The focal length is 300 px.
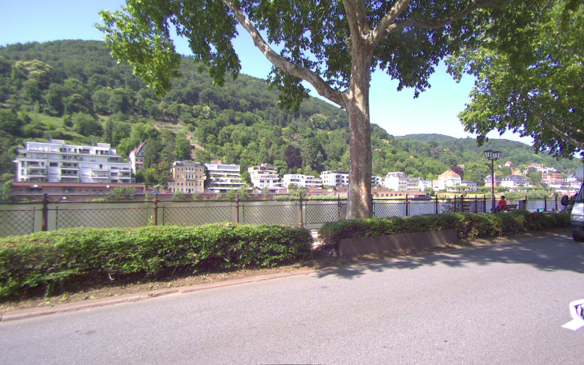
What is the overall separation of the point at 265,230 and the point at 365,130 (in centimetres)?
509

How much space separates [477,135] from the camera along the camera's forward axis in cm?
2817

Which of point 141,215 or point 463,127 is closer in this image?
point 141,215

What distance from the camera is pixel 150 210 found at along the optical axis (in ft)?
29.3

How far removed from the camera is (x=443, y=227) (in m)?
8.96

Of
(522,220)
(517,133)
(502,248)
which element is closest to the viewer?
(502,248)

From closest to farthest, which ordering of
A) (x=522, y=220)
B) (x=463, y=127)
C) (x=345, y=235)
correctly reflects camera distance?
1. (x=345, y=235)
2. (x=522, y=220)
3. (x=463, y=127)

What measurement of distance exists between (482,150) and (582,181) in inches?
275

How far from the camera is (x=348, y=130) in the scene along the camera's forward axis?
9435mm

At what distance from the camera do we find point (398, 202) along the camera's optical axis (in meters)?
14.1

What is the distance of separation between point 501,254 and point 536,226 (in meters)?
6.45

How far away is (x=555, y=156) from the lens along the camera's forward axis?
3665 cm

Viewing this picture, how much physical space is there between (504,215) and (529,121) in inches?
1038

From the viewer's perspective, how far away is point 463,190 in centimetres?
1818

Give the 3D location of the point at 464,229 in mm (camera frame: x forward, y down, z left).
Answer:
(9649, 1396, -5469)

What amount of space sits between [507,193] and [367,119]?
780 inches

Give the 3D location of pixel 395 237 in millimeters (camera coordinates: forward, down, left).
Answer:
(7880, 1341, -2663)

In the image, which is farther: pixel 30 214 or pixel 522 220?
pixel 522 220

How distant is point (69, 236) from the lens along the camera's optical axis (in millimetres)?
4374

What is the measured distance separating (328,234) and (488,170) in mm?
14773

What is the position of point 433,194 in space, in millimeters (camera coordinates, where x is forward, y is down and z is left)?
(15465, 478, -7210)

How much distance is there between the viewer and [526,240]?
957cm

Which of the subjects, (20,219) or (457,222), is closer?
(20,219)
